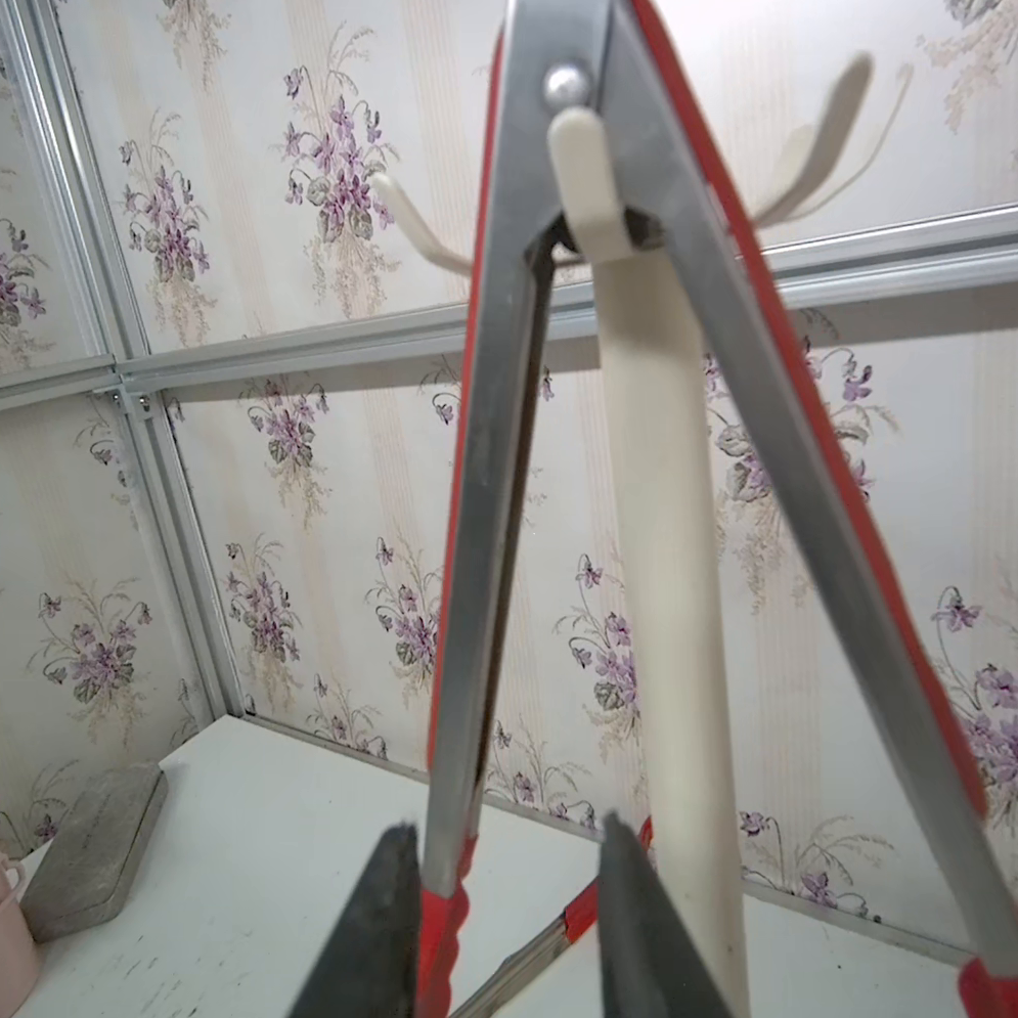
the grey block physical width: 3.0 inches
